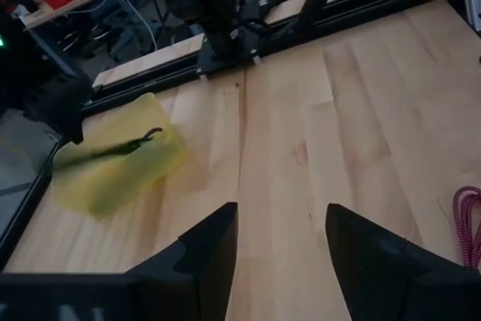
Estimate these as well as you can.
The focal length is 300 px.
Along the tool axis, the small yellow plastic tray at pixel <95, 187> sits beyond the tool tip by 277 mm.
Relative to the jaws, the side-to-side position of the small yellow plastic tray at pixel <95, 187> is 238 mm to the left.
